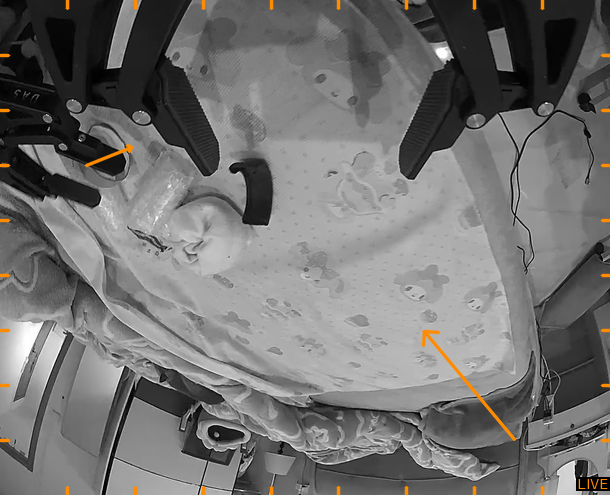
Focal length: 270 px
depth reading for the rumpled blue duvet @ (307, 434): 687 millimeters
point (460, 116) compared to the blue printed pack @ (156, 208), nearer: Point (460, 116)
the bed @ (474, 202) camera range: 183 millimeters
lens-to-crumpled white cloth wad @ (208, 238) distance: 197 millimeters
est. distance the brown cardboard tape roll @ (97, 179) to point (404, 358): 462 millimeters
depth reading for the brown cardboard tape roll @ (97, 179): 165 millimeters
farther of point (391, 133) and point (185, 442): Point (185, 442)
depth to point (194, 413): 1652 millimeters
